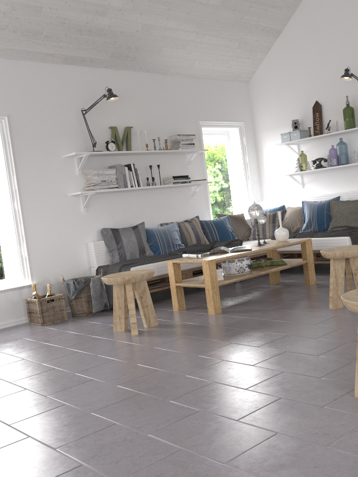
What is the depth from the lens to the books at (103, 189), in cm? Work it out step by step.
Edge pixels: (85, 190), (118, 187)
Physical size across the view ≈ 36.4 cm
Size in pixels = √((118 - 85)² + (190 - 187)²) = 33 px
Focal length ≈ 550 px
Distance = focal length × physical size / size in pixels = 550 × 36.4 / 33 = 606.7 cm
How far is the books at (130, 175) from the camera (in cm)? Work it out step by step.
Edge pixels: (128, 163), (133, 187)
Physical size across the view ≈ 27.5 cm
Size in pixels = √((133 - 128)² + (187 - 163)²) = 25 px
Distance = focal length × physical size / size in pixels = 550 × 27.5 / 25 = 605.0 cm
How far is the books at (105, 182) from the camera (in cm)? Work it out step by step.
Edge pixels: (94, 183), (116, 180)
Physical size across the view ≈ 24.7 cm
Size in pixels = √((116 - 94)² + (183 - 180)²) = 22 px
Distance = focal length × physical size / size in pixels = 550 × 24.7 / 22 = 617.5 cm
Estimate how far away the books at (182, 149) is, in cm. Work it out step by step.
Edge pixels: (172, 148), (195, 148)
Physical size across the view ≈ 28.5 cm
Size in pixels = 195 - 172 = 23 px
Distance = focal length × physical size / size in pixels = 550 × 28.5 / 23 = 681.5 cm
